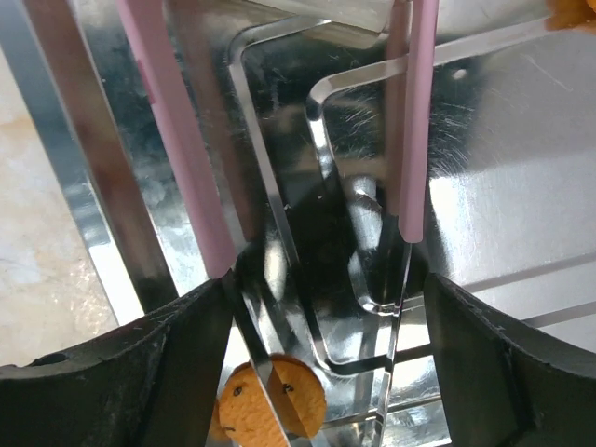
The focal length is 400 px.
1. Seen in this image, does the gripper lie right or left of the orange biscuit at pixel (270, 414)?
right
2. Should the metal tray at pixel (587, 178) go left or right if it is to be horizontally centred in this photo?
left
